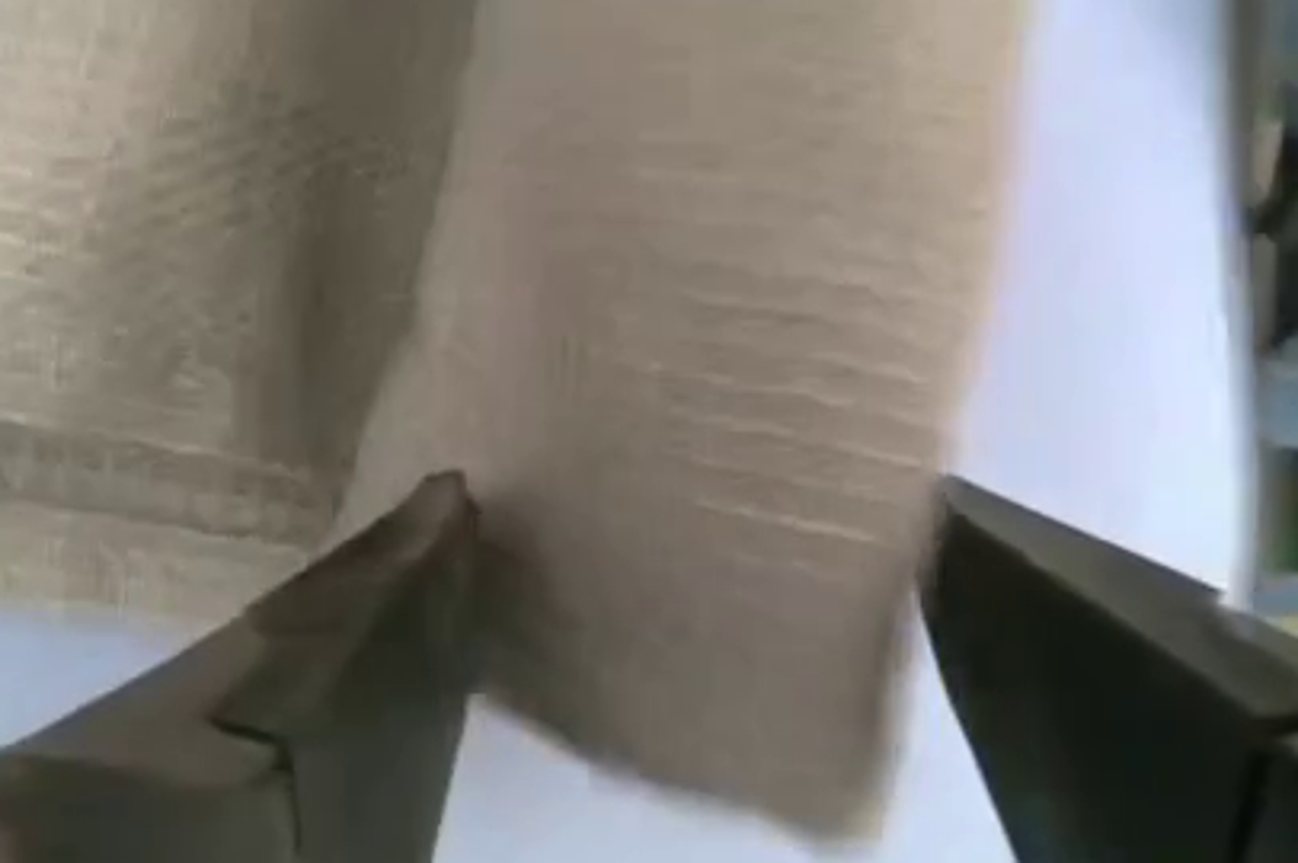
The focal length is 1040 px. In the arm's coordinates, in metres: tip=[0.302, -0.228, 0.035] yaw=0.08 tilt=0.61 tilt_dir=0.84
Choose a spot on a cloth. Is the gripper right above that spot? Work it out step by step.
Cloth: at (228, 145)
Where the gripper would land: (693, 540)
Gap right in the picture ≈ -0.043 m
Gap up in the picture ≈ 0.046 m
Picture right, in the arm's axes = (cos(yaw), sin(yaw)) = (cos(0.08), sin(0.08)) = (0.997, 0.080)
Picture up, in the arm's axes = (-sin(yaw), cos(yaw)) = (-0.080, 0.997)
Move = gap right · picture right + gap up · picture up = -0.043 · (0.997, 0.080) + 0.046 · (-0.080, 0.997) = (-0.047, 0.042) m
Target = tip + move = (0.302, -0.228) + (-0.047, 0.042) = (0.255, -0.186) m
Distance to move = √((-0.047)² + 0.042²) = 0.063 m
Lined up (within 0.02 m)? 0.063 ≥ 0.02, so no
